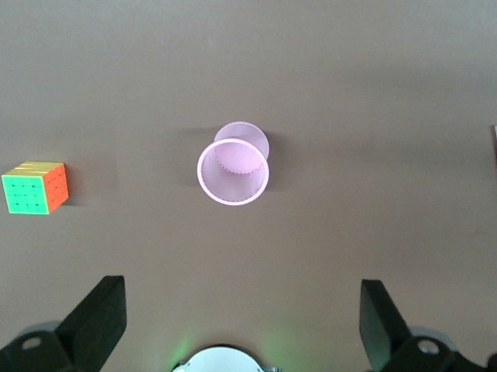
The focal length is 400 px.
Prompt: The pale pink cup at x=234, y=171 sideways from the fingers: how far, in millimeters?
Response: Best guess: 40 millimeters left.

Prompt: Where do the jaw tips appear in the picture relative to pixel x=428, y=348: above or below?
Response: In the picture, the jaw tips are above pixel x=428, y=348.

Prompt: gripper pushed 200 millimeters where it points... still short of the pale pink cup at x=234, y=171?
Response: Yep

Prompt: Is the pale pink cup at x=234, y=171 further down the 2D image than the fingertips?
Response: Nope.

